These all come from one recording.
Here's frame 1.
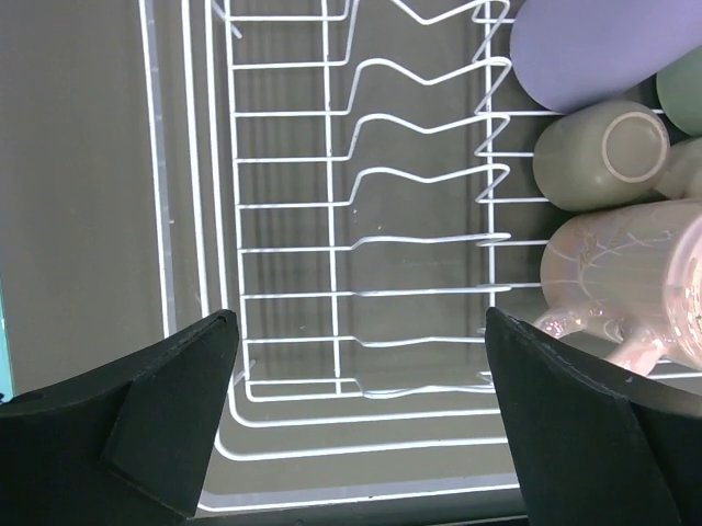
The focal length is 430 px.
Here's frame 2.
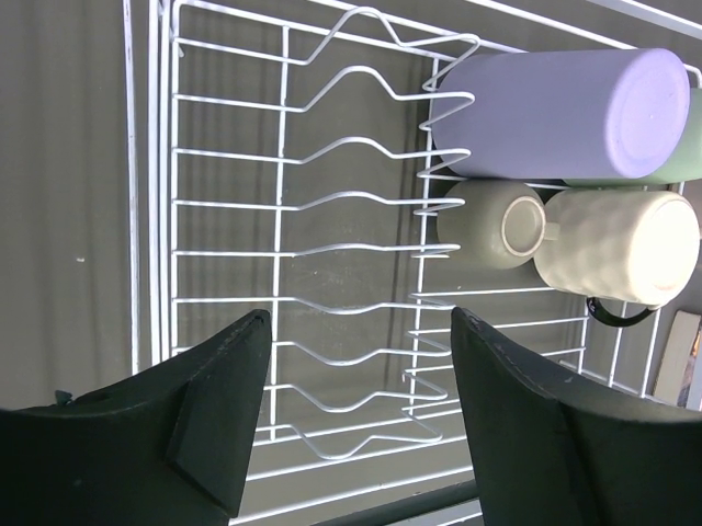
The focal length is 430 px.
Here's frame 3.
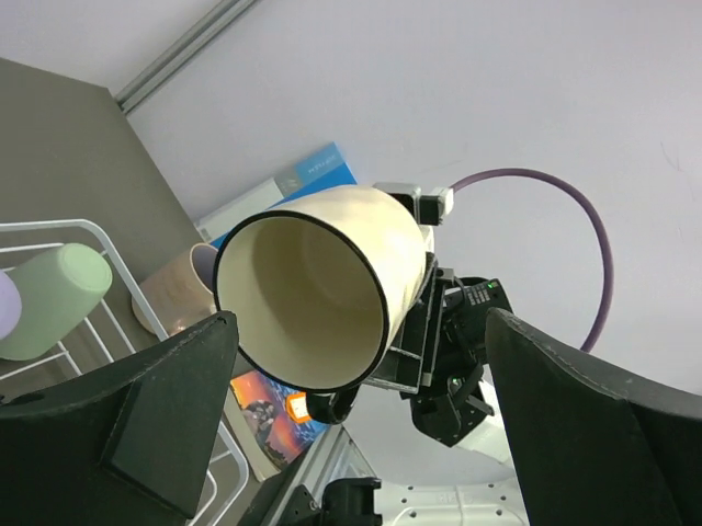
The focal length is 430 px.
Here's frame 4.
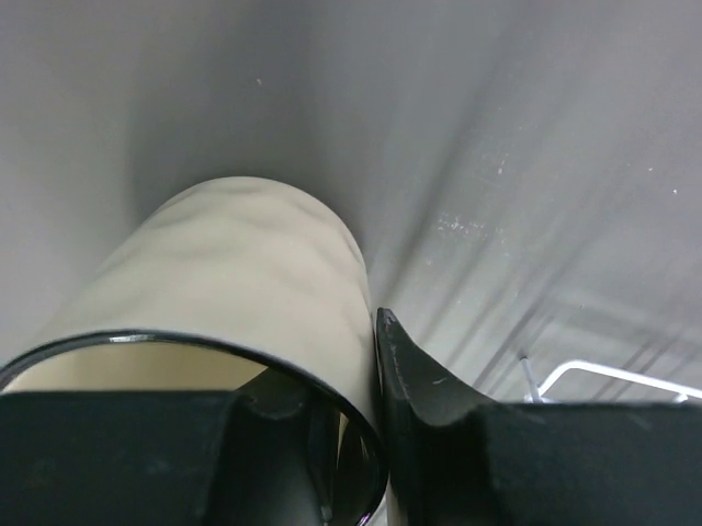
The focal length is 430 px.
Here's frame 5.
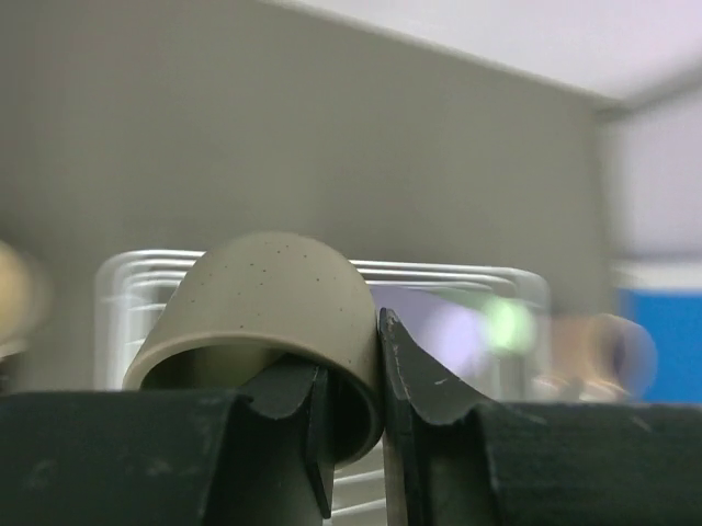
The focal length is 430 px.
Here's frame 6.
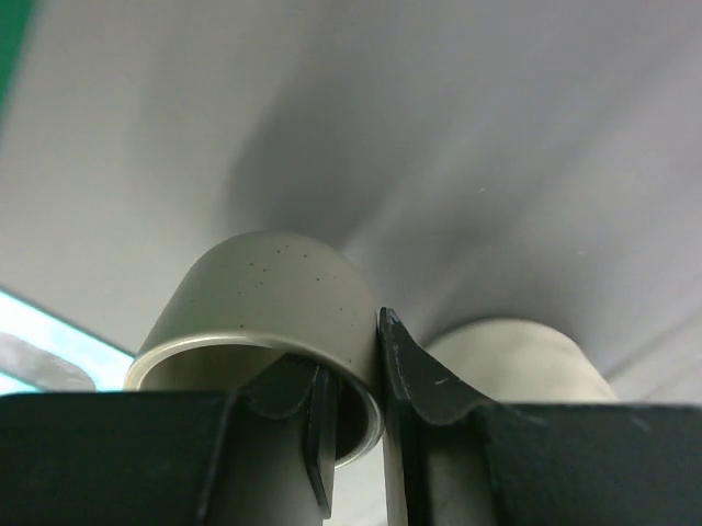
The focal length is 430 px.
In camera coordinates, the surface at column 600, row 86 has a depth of 130 millimeters.
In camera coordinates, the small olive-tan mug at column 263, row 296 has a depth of 97 millimeters.
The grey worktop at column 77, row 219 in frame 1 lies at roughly 296 millimeters from the camera.
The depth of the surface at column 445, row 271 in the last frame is 166 millimeters.
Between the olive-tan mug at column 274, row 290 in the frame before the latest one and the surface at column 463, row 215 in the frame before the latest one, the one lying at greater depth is the surface at column 463, row 215 in the frame before the latest one.
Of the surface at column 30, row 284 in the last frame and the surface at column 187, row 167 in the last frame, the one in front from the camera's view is the surface at column 187, row 167 in the last frame.
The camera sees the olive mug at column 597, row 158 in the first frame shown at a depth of 238 millimeters.
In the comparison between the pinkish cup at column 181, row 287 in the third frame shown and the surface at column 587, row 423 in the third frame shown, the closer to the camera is the surface at column 587, row 423 in the third frame shown.
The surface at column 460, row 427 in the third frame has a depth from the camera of 396 millimeters.
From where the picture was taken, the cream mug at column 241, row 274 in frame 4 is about 94 millimeters away.
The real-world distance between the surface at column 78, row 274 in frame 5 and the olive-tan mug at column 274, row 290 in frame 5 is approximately 355 millimeters.
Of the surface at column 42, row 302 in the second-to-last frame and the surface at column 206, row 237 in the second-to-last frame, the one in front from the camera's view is the surface at column 42, row 302 in the second-to-last frame.
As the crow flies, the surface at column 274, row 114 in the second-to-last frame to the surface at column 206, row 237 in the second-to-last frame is 158 millimeters.
